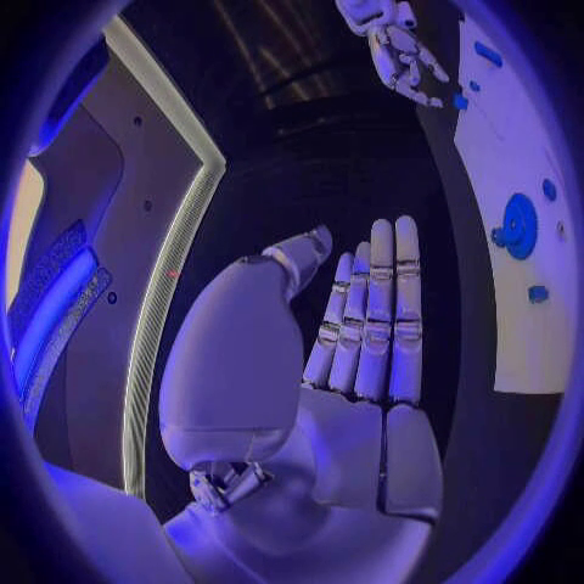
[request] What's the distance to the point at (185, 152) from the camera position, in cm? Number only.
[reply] 124.7
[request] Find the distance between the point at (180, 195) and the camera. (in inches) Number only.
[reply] 50.2
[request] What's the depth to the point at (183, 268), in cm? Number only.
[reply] 122.4
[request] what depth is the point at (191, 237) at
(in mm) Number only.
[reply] 1289
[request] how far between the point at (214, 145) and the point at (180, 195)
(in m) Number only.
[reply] 0.621
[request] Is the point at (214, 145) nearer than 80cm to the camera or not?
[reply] No
